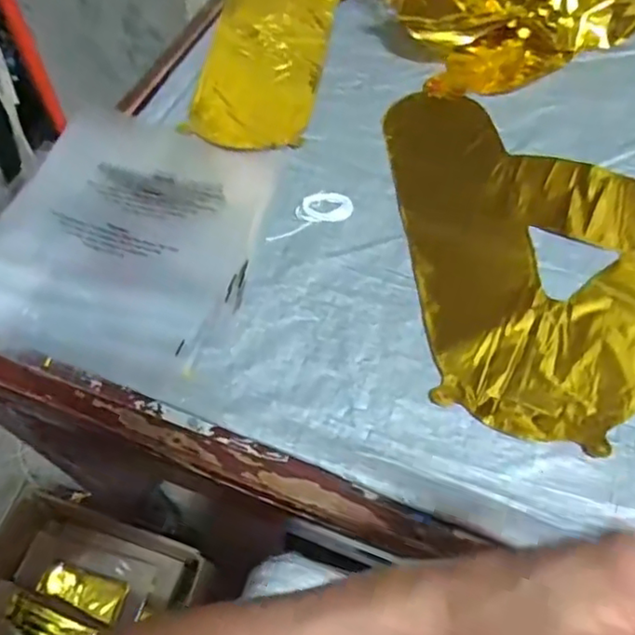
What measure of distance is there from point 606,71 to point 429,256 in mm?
330

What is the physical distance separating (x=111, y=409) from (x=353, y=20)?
52.5cm

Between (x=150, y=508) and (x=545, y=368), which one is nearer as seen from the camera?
(x=545, y=368)

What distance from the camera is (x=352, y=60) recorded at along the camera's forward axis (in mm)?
650

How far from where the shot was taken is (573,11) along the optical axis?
2.187ft

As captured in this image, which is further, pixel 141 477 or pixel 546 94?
pixel 141 477

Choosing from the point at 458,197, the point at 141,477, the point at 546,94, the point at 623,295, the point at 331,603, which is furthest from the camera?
the point at 141,477

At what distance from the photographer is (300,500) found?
1.235ft

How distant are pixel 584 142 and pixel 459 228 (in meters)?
0.167

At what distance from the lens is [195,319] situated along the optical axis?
0.463m

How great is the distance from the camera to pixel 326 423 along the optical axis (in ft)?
1.374

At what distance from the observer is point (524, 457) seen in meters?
0.403

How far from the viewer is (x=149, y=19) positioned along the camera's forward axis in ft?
2.360

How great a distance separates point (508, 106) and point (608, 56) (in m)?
0.161

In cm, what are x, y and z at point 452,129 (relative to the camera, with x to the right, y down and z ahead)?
(13.1, -18.1, 58.0)

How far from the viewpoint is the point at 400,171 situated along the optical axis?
1.809ft

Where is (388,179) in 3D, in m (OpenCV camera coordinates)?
(0.065, -0.126, 0.548)

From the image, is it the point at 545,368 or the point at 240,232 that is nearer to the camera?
the point at 545,368

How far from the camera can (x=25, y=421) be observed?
49.7 cm

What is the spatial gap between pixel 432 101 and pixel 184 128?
252 mm

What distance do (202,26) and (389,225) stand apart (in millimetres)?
340

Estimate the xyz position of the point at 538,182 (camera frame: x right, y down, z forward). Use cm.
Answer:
(19.8, -12.1, 53.8)

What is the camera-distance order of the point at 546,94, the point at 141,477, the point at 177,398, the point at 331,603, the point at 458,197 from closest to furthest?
the point at 331,603, the point at 177,398, the point at 458,197, the point at 546,94, the point at 141,477
